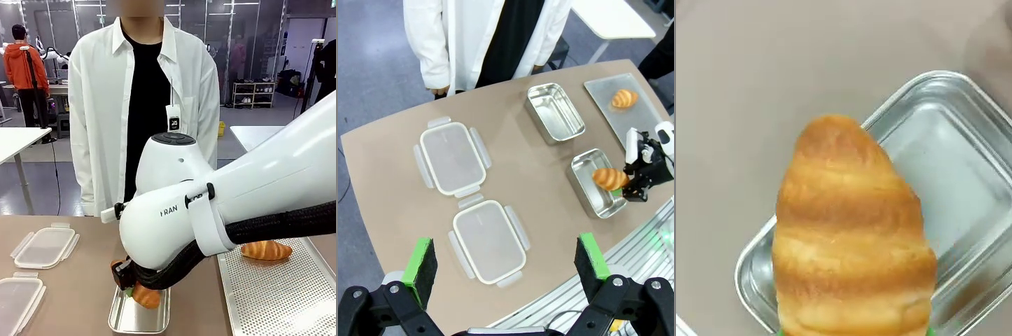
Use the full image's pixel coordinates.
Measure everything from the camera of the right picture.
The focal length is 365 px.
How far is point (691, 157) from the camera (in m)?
0.25
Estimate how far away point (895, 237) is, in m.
0.10
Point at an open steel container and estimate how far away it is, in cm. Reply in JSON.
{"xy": [978, 173], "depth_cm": 23.8}
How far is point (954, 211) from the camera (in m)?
0.24
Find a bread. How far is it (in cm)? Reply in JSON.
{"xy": [852, 261], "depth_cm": 9.7}
